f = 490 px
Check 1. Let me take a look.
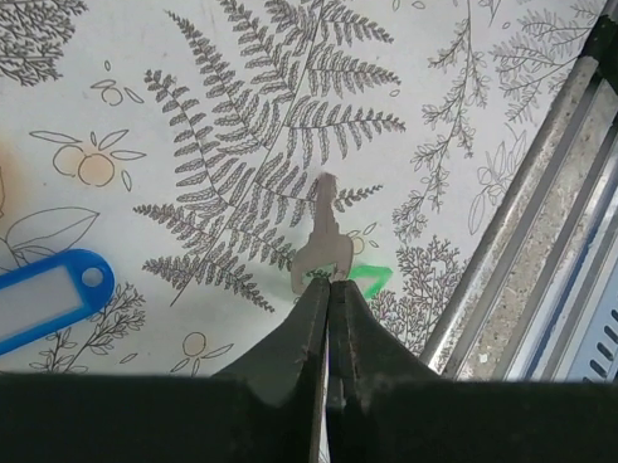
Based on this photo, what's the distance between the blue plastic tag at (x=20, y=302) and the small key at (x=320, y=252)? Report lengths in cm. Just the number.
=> 9.9
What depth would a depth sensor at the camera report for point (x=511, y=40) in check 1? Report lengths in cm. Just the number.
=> 23.8
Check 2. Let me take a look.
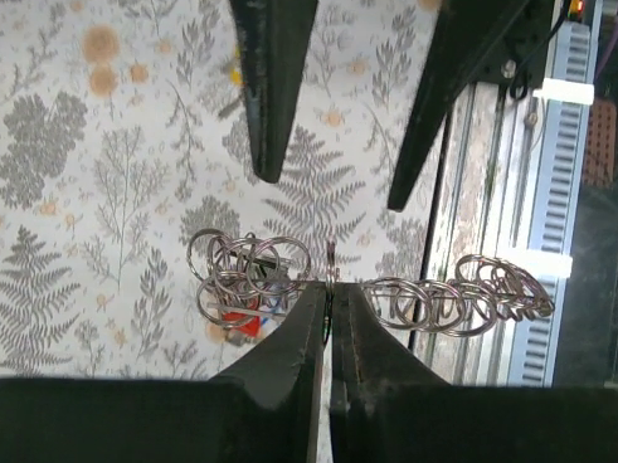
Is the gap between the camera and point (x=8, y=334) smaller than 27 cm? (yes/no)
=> No.
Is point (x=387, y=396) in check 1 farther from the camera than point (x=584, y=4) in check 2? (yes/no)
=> No.
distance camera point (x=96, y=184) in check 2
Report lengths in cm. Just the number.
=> 50.6
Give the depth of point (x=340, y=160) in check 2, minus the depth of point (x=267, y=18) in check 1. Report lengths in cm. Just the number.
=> 29.7
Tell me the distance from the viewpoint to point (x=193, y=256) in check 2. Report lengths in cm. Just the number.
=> 48.7
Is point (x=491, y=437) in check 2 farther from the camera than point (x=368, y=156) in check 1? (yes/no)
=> No.
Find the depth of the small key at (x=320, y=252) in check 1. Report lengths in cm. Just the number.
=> 18.9
